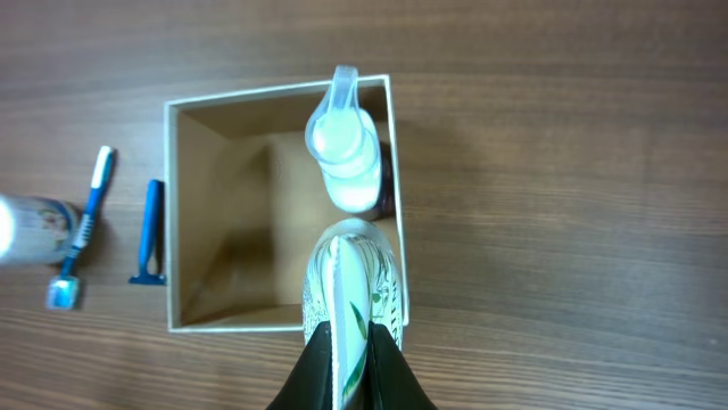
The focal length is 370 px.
What is the distance between the camera and the point at (x=215, y=120)? Report lengths in centimeters.
=> Approx. 33.7 cm.
What is the distance between the camera and the point at (x=276, y=136)? Report lengths in centimeters.
=> Approx. 39.1 cm.
What is the distance between the camera and the point at (x=270, y=82)? Report lengths in centimeters.
=> Approx. 40.2 cm.
What is the distance between the camera and the point at (x=263, y=199)? Report lengths in centimeters.
=> Approx. 38.8 cm.
What is the distance between the camera and the point at (x=557, y=87)? Report lengths in centimeters.
=> Approx. 36.2 cm.
What is the distance between the camera and the point at (x=313, y=62)? Report lengths in centimeters.
=> Approx. 39.8 cm.
what is distance between the point at (x=276, y=136) and the point at (x=554, y=227)
Report lengths in centimeters.
=> Approx. 29.2 cm.
